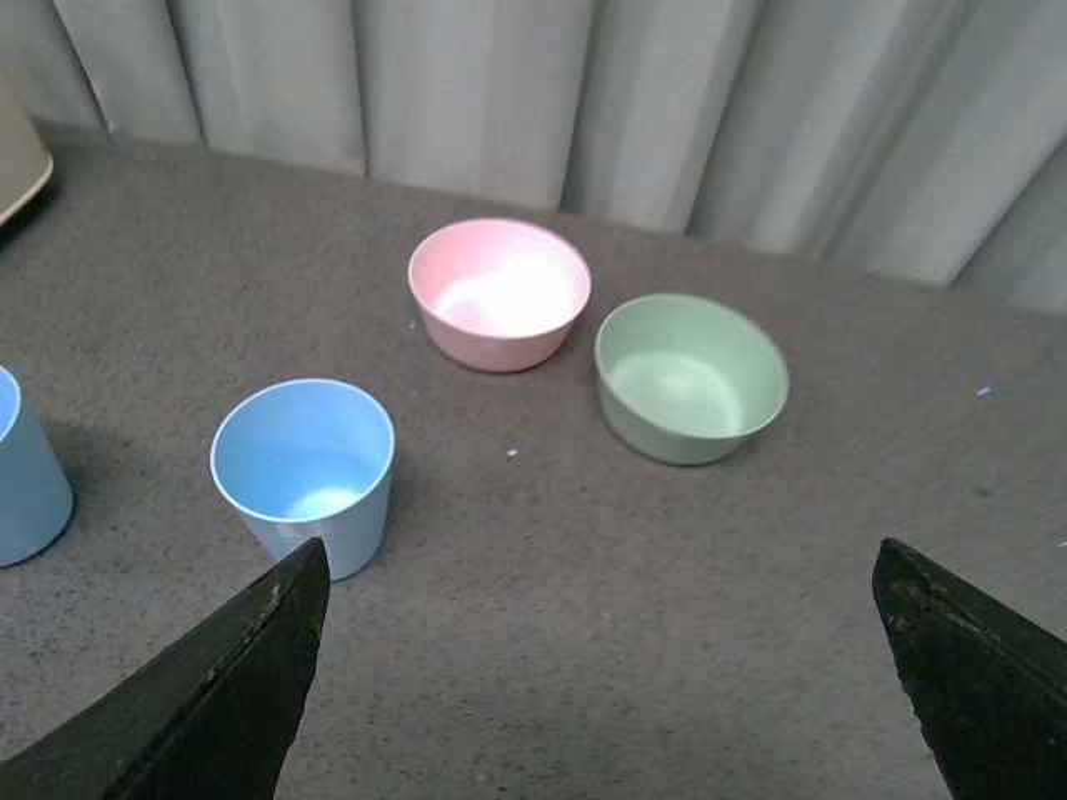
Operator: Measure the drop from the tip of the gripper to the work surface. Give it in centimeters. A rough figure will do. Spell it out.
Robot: Twenty-three centimetres.
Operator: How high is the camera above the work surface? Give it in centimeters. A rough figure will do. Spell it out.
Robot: Thirty-two centimetres.
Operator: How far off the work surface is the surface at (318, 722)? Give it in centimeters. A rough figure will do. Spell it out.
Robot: Zero centimetres.
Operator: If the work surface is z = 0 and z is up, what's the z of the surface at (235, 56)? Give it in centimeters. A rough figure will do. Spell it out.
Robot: Nine centimetres.
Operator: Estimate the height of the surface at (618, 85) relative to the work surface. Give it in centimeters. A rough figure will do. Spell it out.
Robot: Ten centimetres.
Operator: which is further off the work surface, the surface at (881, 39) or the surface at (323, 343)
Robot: The surface at (881, 39).
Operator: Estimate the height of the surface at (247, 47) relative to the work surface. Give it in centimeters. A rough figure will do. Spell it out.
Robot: Ten centimetres.
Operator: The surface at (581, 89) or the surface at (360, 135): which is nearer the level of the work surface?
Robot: The surface at (360, 135).
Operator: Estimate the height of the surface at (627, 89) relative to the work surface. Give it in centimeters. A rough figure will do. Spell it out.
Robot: Ten centimetres.
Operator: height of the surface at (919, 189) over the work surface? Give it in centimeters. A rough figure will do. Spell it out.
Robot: Five centimetres.
